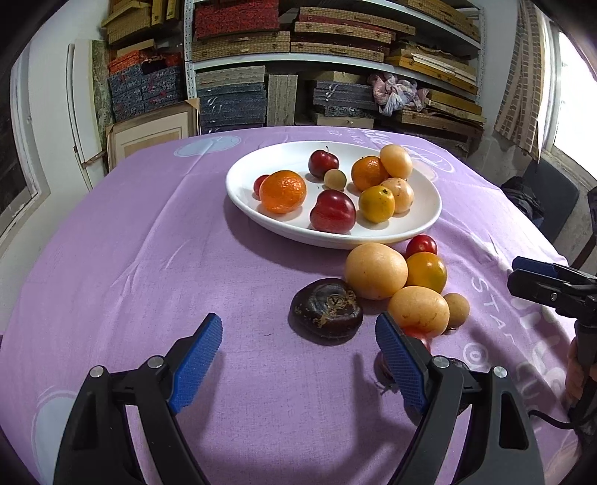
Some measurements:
tabletop position in the image	(131,261)
Euclidean distance the spot at (194,290) to the dark fruit at (327,309)	109 millimetres.
distance from the spot at (257,103) to the spot at (237,62)	288 millimetres.
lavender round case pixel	Can't see any lavender round case.
